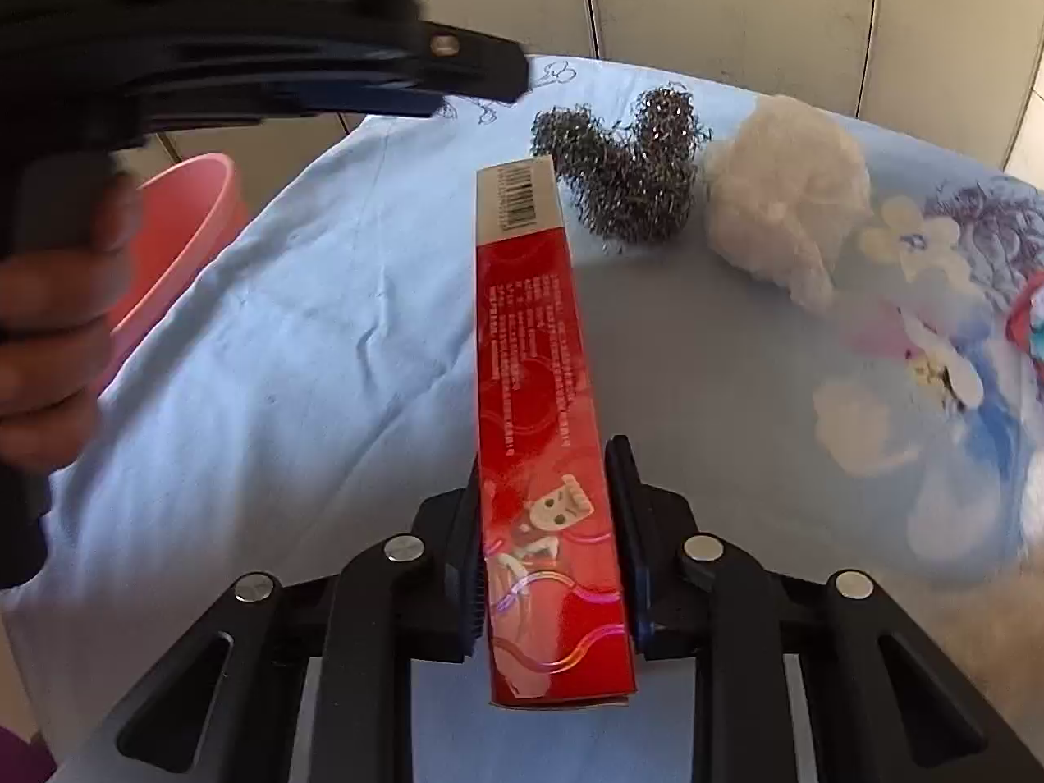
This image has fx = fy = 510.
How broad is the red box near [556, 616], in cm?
2.2cm

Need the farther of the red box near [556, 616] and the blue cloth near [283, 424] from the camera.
The blue cloth lies farther out.

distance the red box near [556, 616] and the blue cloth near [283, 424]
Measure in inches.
5.2in

